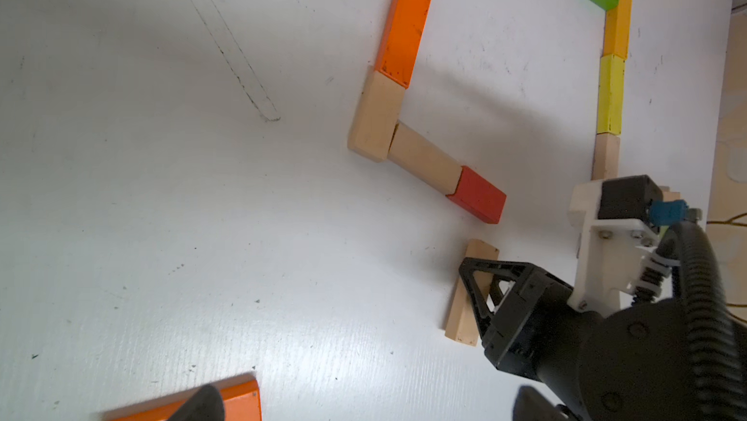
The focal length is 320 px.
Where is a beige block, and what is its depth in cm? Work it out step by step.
Position in the image: (381, 97)
Edges: (364, 156), (388, 77)
Span in the image = √((388 - 364)² + (156 - 77)²) = 83 px
Real span ≈ 6.1 cm
Distance from the camera = focal length × real span / span in the image = 320 × 6.1 / 83 = 23.5 cm
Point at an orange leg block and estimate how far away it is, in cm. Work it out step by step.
Position in the image: (410, 2)
Edges: (386, 20), (423, 29)
Span in the image = √((423 - 386)² + (29 - 20)²) = 38 px
Real span ≈ 3.2 cm
Distance from the camera = focal length × real span / span in the image = 320 × 3.2 / 38 = 26.9 cm
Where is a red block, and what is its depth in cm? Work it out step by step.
Position in the image: (475, 195)
Edges: (469, 212), (488, 182)
Span in the image = √((488 - 469)² + (212 - 182)²) = 36 px
Real span ≈ 3.4 cm
Distance from the camera = focal length × real span / span in the image = 320 × 3.4 / 36 = 30.2 cm
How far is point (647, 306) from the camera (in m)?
0.13
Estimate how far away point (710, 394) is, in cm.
10.2
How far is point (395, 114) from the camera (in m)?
0.26
